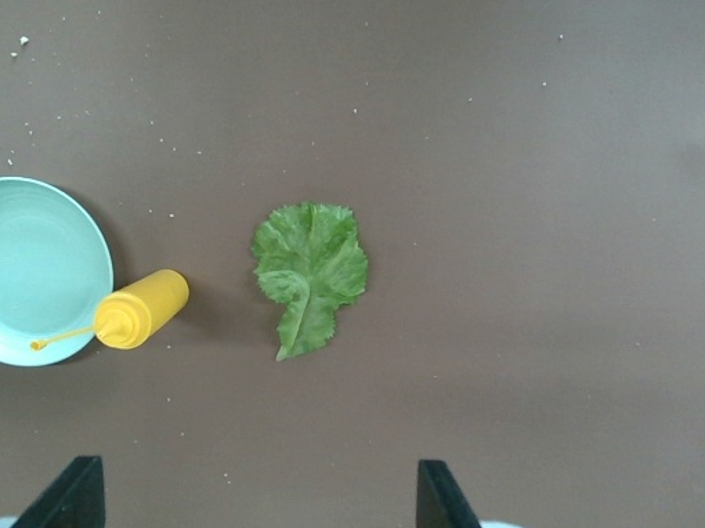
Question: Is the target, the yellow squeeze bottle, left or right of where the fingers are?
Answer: Left

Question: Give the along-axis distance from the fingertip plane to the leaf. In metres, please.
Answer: 0.392 meters

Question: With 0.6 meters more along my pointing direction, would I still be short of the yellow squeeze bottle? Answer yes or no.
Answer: No

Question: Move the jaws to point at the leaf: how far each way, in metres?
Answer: 0.026 meters to the right, then 0.023 meters up

